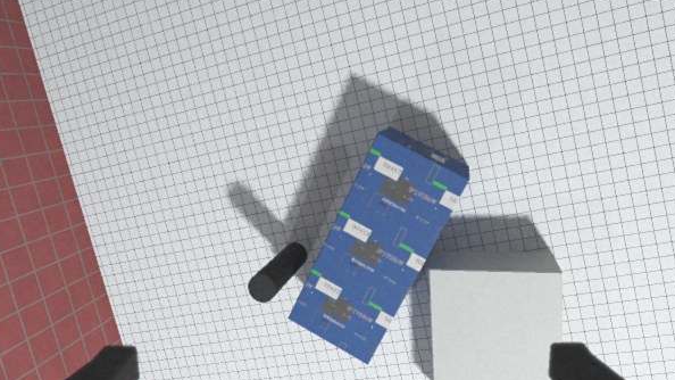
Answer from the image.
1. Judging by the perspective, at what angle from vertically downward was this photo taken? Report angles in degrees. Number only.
19
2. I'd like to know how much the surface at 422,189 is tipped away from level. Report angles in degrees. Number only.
0
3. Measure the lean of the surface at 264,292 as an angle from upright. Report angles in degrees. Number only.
90
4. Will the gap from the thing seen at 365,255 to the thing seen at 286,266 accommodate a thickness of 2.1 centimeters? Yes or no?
No
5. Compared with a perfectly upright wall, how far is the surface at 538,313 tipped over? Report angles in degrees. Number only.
90
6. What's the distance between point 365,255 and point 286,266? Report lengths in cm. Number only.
7.3
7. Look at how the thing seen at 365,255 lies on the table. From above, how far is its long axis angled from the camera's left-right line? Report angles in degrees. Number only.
65
